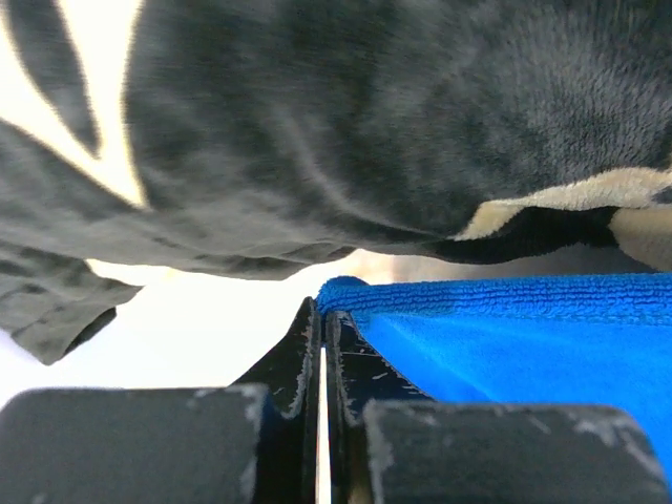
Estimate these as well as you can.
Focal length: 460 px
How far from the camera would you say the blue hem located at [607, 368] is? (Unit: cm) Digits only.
15.2

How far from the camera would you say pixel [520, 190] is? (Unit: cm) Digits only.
13.5

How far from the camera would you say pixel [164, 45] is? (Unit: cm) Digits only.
11.9

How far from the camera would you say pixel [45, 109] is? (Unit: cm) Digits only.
14.2

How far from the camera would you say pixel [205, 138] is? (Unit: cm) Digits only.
13.7

